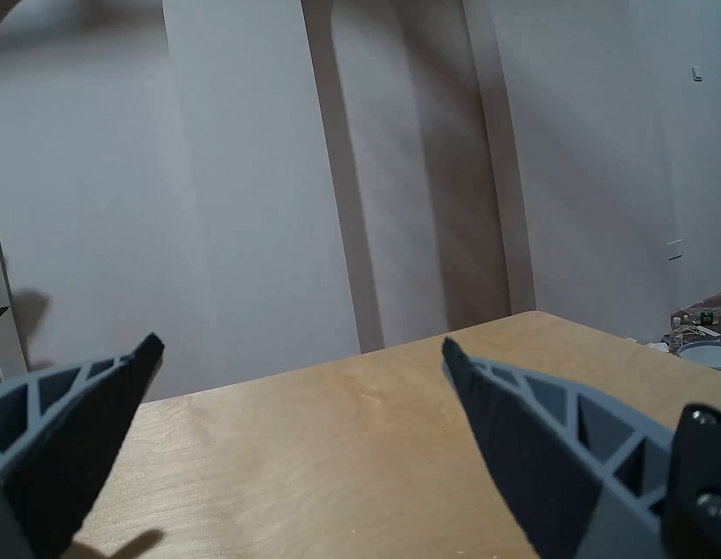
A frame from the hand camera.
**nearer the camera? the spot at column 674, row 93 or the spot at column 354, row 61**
spot at column 354, row 61

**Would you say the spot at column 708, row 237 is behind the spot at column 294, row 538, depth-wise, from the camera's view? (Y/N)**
Y

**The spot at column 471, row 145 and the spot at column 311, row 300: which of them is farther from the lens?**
spot at column 471, row 145

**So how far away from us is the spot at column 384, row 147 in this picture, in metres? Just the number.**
1.78

